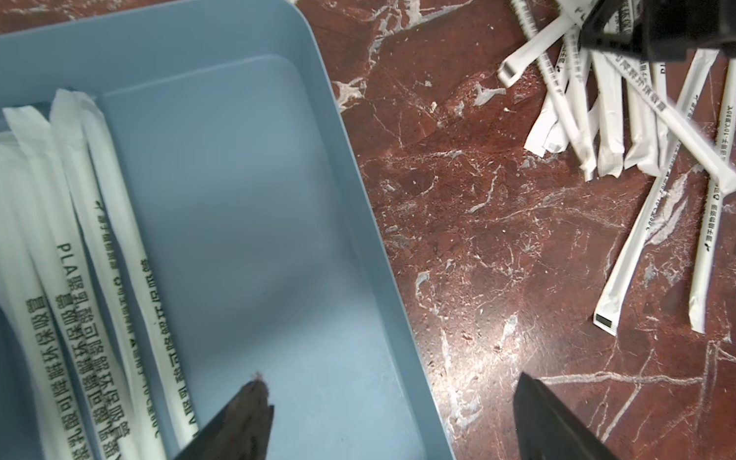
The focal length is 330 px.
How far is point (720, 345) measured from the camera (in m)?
0.217

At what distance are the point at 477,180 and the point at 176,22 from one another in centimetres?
17.8

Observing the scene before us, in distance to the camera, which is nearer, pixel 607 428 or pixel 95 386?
pixel 95 386

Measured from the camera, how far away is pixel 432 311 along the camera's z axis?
196 millimetres

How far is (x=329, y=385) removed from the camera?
0.187m

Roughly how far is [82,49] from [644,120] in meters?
0.332

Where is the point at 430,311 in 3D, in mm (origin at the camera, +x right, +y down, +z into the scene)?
(37, 45, 196)

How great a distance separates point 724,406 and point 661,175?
6.01 inches

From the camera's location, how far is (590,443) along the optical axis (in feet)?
0.220

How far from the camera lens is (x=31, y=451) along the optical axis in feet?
0.548

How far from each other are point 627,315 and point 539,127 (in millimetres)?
130

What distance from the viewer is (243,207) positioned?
18.6 centimetres

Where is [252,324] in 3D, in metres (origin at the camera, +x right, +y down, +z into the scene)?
(-0.060, 0.046, 0.183)

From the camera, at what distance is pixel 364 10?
201mm

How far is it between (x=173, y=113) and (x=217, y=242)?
0.230 feet

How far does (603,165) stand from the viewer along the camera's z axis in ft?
0.700

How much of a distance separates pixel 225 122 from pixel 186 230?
59mm

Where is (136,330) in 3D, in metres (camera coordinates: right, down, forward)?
(-0.113, 0.045, 0.175)

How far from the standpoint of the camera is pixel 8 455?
0.164 metres

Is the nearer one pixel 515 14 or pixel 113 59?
pixel 113 59

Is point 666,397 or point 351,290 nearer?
point 351,290
